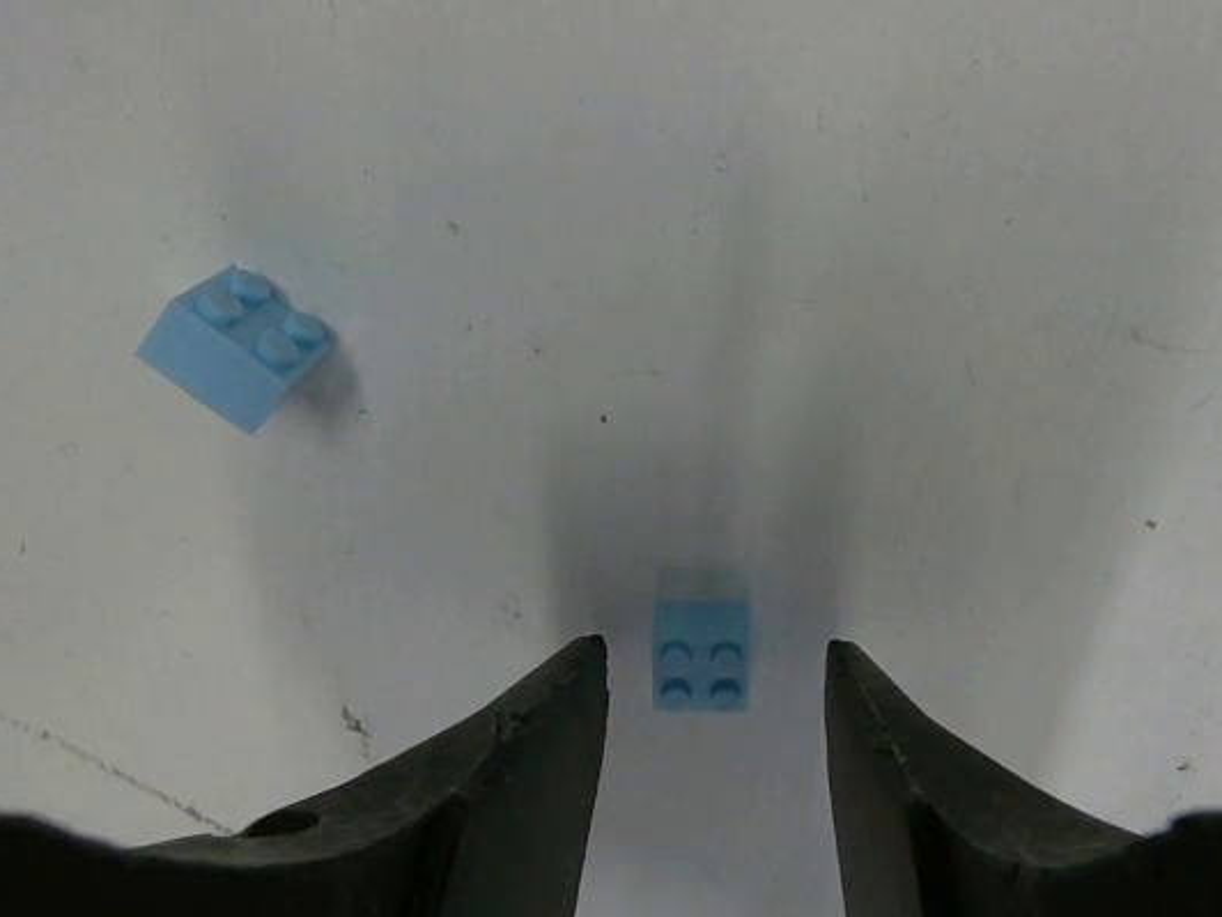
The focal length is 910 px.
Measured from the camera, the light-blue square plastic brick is 15 centimetres away.
